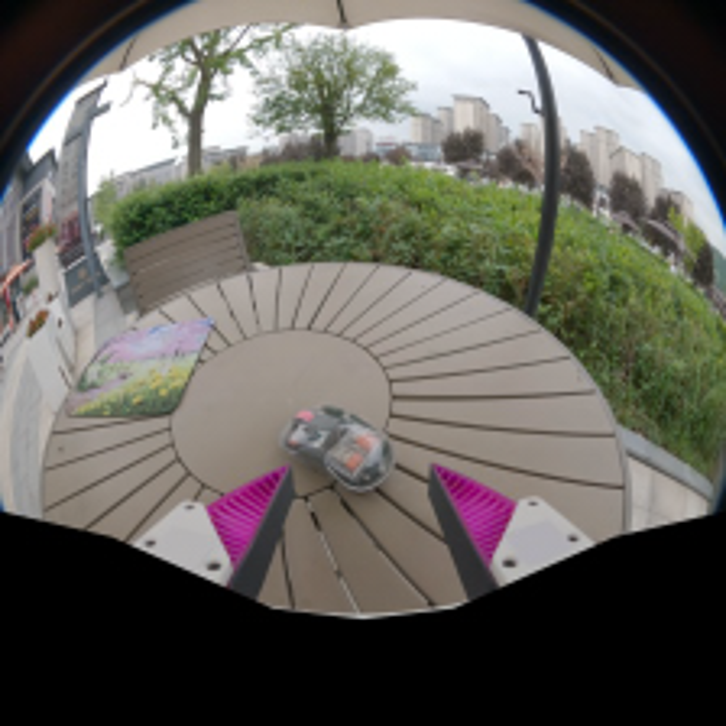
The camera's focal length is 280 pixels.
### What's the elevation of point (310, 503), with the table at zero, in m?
0.000 m

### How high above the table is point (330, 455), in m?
0.029 m

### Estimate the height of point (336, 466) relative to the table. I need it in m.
0.026 m

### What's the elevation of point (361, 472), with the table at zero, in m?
0.025 m

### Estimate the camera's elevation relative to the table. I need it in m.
0.215 m

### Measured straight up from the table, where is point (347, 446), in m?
0.032 m

